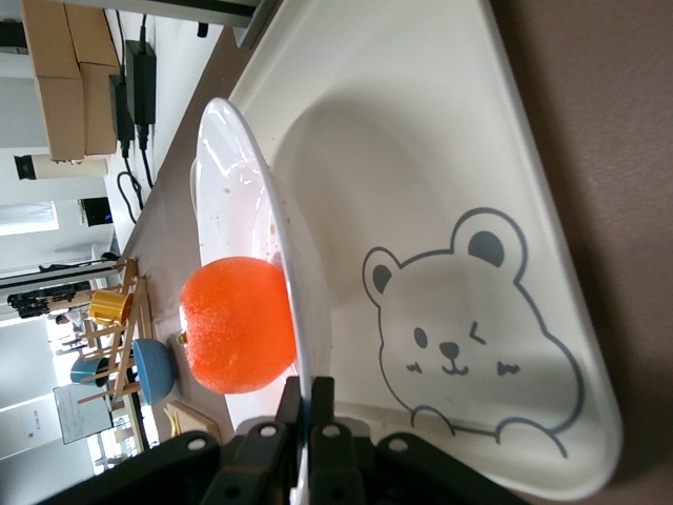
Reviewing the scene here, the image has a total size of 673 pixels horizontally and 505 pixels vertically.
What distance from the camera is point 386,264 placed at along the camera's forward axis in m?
0.219

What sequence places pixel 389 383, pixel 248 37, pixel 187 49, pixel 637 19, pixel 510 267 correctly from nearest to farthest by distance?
pixel 637 19 < pixel 510 267 < pixel 389 383 < pixel 248 37 < pixel 187 49

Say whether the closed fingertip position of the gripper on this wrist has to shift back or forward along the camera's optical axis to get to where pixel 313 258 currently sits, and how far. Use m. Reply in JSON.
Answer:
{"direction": "forward", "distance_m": 0.019}

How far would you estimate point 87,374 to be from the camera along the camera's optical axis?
970mm

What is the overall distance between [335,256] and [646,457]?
0.174 m

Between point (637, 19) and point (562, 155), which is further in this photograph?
point (562, 155)

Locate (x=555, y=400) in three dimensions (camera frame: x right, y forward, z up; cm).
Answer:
(8.2, 15.2, -5.5)

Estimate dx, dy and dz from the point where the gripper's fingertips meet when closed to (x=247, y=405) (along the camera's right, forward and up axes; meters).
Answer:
(-0.051, 0.111, -0.043)

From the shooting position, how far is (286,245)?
0.478 feet

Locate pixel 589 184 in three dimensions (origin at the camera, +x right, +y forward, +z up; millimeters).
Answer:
(81, 131, 23)

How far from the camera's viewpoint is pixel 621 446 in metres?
0.136

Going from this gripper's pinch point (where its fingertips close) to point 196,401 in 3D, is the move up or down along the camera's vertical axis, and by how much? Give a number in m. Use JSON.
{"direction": "down", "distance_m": 0.189}

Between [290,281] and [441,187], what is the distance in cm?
8.2

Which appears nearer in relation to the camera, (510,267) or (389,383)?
(510,267)

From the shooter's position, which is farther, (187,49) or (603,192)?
(187,49)

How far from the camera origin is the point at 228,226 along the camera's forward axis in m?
0.274

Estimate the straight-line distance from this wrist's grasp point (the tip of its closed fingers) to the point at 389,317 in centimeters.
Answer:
7.5

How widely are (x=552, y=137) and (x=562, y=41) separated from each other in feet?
0.098

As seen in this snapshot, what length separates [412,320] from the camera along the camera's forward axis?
20.9 cm

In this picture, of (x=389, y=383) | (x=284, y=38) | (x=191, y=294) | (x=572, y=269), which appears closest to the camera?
(x=572, y=269)

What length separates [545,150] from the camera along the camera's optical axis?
0.464ft

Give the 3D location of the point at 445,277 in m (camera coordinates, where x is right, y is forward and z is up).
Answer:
(0.049, 0.187, -0.011)

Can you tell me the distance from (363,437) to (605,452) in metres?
0.087

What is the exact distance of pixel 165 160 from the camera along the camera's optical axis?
0.576m

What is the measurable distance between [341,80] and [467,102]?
8.7cm

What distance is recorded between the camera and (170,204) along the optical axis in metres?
0.594

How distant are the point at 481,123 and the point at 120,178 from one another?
3.188 ft
